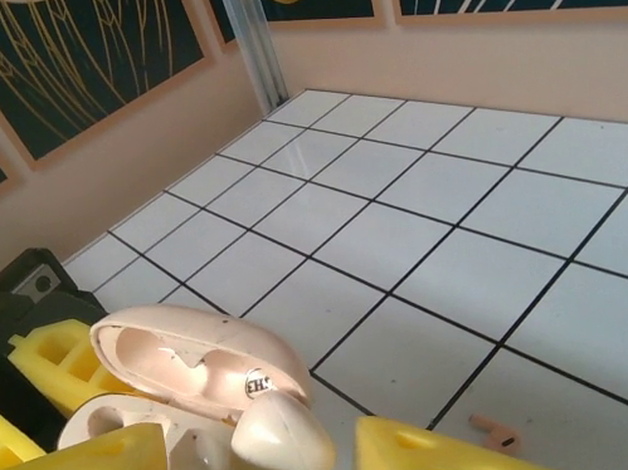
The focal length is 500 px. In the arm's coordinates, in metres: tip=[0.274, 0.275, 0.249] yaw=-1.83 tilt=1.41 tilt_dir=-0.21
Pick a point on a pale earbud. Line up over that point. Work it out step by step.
Pale earbud: pixel (278, 436)
Spot straight below the gripper: (257, 446)
Error right in the picture ≈ 0.007 m
Error up in the picture ≈ -0.006 m (as if seen from straight overhead; perspective puts the point's pixel above the landing spot)
Picture right, in the arm's axes = (cos(yaw), sin(yaw)) = (cos(-1.83), sin(-1.83)) = (-0.256, -0.967)
Picture up, in the arm's axes = (-sin(yaw), cos(yaw)) = (0.967, -0.256)
Move = error right × picture right + error up × picture up = 0.007 × (-0.256, -0.967) + (-0.006) × (0.967, -0.256) = (-0.008, -0.005) m
New position = tip + move = (0.274, 0.275) + (-0.008, -0.005) = (0.266, 0.270) m
Length of the move = √((-0.008)² + (-0.005)²) = 0.009 m
Lined up before moving (within 0.02 m)? 0.009 < 0.02, so yes
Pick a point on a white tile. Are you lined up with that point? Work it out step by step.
White tile: pixel (480, 282)
Spot straight below the gripper: (257, 446)
Error right in the picture ≈ 0.123 m
Error up in the picture ≈ 0.261 m
Picture right, in the arm's axes = (cos(yaw), sin(yaw)) = (cos(-1.83), sin(-1.83)) = (-0.256, -0.967)
Picture up, in the arm's axes = (-sin(yaw), cos(yaw)) = (0.967, -0.256)
Move = error right × picture right + error up × picture up = 0.123 × (-0.256, -0.967) + 0.261 × (0.967, -0.256) = (0.221, -0.186) m
New position = tip + move = (0.274, 0.275) + (0.221, -0.186) = (0.495, 0.089) m
Length of the move = √(0.221² + (-0.186)²) = 0.289 m
Lined up (within 0.02 m)? 0.289 ≥ 0.02, so no
